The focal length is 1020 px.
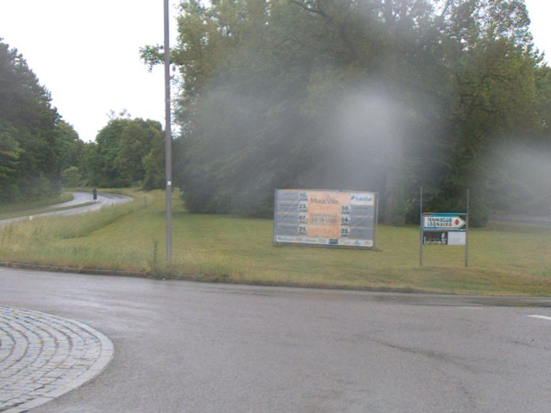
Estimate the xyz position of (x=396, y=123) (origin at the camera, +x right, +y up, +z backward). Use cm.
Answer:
(684, 452, -5792)

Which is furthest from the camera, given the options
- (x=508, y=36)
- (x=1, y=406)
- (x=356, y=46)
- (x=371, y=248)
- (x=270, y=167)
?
(x=270, y=167)

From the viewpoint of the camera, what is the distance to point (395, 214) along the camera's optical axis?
5765 centimetres

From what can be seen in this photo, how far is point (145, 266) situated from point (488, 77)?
35.0m

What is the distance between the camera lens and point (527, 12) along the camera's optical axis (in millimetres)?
61132

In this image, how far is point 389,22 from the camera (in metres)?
58.1

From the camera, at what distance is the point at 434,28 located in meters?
58.7

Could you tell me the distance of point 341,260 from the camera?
29.1 m

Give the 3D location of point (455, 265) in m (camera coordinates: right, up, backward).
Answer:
(4.94, -1.54, -27.97)

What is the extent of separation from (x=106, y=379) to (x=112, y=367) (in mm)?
622

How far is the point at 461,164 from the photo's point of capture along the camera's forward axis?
60380mm

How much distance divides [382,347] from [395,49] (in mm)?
46802

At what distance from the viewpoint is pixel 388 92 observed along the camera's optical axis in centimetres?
5534

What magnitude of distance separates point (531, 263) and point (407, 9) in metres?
34.5

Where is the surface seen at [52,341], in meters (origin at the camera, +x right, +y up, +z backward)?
(-2.64, -1.52, -12.07)

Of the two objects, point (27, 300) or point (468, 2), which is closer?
point (27, 300)

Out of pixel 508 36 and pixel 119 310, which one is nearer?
pixel 119 310

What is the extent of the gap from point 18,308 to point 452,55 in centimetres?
5267

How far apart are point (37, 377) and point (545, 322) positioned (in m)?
8.71

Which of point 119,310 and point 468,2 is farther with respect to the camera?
point 468,2

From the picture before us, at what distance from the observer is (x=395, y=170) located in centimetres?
5769

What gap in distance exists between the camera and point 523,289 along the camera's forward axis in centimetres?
2434

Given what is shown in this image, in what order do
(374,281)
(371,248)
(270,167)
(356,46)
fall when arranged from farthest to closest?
(270,167)
(356,46)
(371,248)
(374,281)
